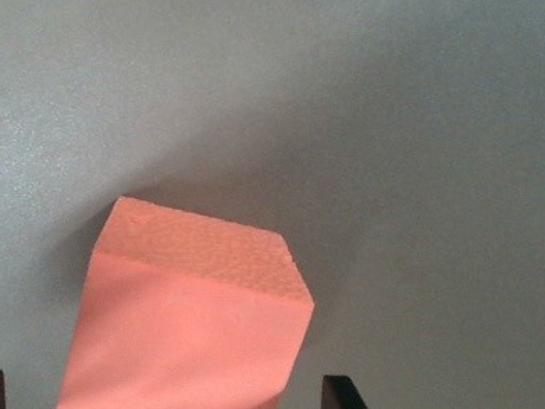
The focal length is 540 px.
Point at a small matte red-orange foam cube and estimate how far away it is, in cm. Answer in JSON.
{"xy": [198, 305], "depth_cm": 14.0}
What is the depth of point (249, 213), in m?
0.196
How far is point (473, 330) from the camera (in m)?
0.209
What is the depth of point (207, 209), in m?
0.196
